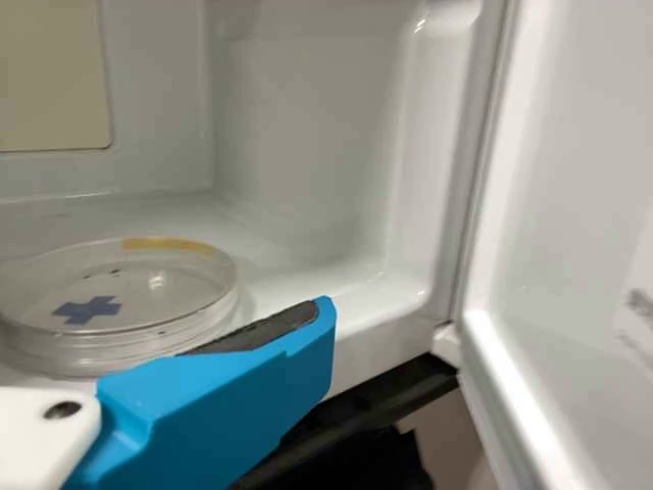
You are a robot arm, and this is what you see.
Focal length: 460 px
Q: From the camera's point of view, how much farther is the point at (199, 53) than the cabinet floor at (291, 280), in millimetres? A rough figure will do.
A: 85 mm
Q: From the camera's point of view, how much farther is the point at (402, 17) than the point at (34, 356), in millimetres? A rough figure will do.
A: 55 mm
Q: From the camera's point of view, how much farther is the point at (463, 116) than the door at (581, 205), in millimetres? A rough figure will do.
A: 45 mm
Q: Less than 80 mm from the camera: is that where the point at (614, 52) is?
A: nope
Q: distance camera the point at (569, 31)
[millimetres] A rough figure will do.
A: 160 mm
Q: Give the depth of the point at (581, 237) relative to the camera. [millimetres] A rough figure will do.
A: 151 mm
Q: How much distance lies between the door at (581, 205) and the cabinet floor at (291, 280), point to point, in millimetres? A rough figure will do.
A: 141 mm
